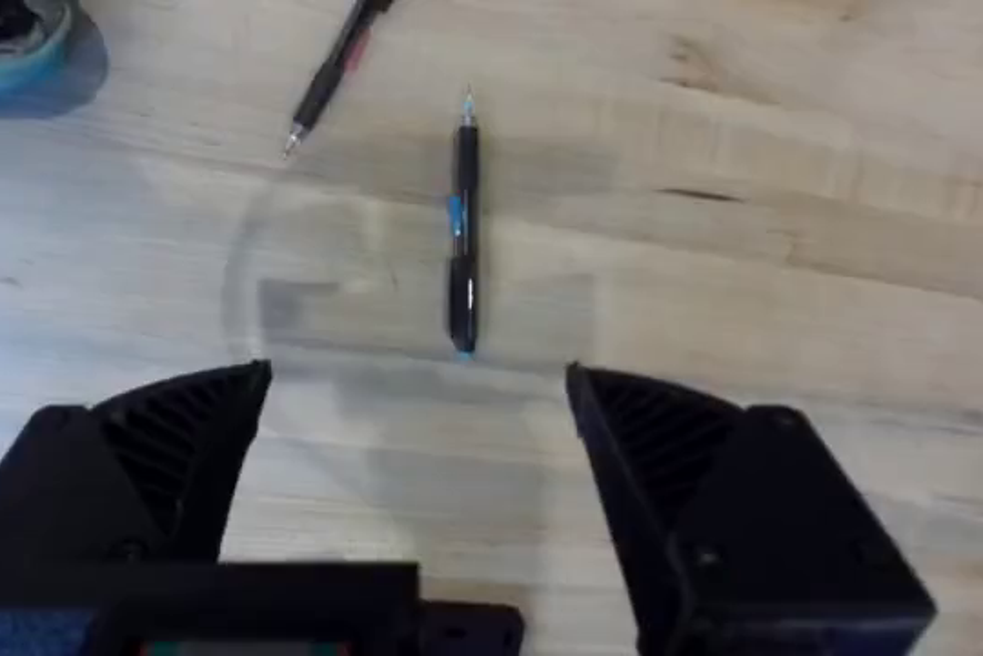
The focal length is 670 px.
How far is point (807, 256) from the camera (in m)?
0.416
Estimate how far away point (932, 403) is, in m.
0.452
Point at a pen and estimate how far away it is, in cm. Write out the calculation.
Location: (465, 201)
Edges: (464, 101), (464, 354)
Apparent span = 354 - 101 = 253 px
Physical span ≈ 14.1 cm
Depth = focal length * physical span / apparent span = 670 * 14.1 / 253 = 37.3 cm
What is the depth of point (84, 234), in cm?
35.0
